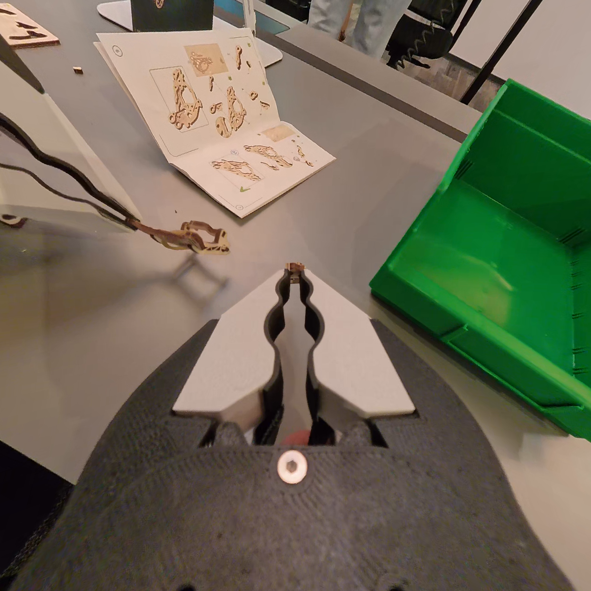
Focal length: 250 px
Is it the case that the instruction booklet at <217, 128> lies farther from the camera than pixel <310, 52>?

no

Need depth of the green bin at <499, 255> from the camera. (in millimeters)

277 millimeters

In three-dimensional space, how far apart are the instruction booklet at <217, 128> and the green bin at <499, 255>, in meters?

0.333 meters

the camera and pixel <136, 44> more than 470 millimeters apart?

no

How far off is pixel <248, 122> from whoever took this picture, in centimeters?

27.9 centimeters

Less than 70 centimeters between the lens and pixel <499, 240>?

yes

